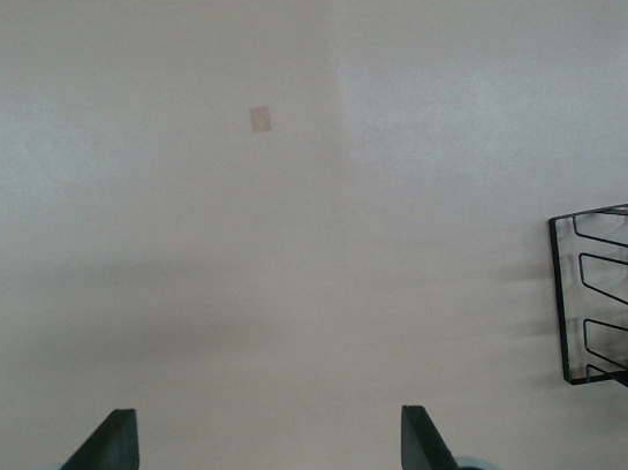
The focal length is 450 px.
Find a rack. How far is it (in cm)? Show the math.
Pixel: (607, 288)
Edges: (606, 207), (606, 379)
Span in pixels = 379 − 207 = 172 px
True span ≈ 22.8 cm
Depth = focal length × true span / span in pixels = 450 × 22.8 / 172 = 59.7 cm
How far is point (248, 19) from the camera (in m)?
0.530
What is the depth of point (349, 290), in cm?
57.6
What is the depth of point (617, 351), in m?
0.589
